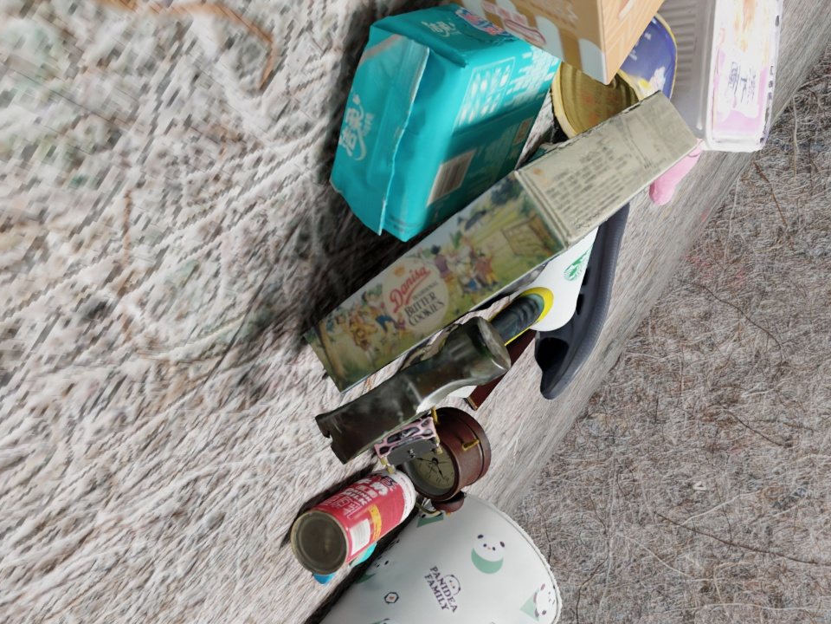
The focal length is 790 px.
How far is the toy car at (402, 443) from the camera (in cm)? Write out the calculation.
Opposite edges: (376, 457), (435, 426)
Actual size across the view ~ 5.8 cm
Apparent size = sqrt((435 - 376)**2 + (457 - 426)**2) = 67 px
Depth = focal length * actual size / apparent size = 790 * 5.8 / 67 = 68.4 cm
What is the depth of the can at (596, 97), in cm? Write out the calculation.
Opposite edges: (553, 111), (676, 48)
Actual size across the view ~ 9.6 cm
Apparent size = sqrt((676 - 553)**2 + (111 - 48)**2) = 138 px
Depth = focal length * actual size / apparent size = 790 * 9.6 / 138 = 55.0 cm
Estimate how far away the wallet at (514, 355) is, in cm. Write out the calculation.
Opposite edges: (530, 330), (469, 407)
Actual size across the view ~ 11.2 cm
Apparent size = sqrt((530 - 469)**2 + (407 - 330)**2) = 98 px
Depth = focal length * actual size / apparent size = 790 * 11.2 / 98 = 90.3 cm
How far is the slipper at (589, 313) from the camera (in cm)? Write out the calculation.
Opposite edges: (629, 204), (538, 365)
Actual size across the view ~ 20.2 cm
Apparent size = sqrt((629 - 538)**2 + (365 - 204)**2) = 185 px
Depth = focal length * actual size / apparent size = 790 * 20.2 / 185 = 86.3 cm
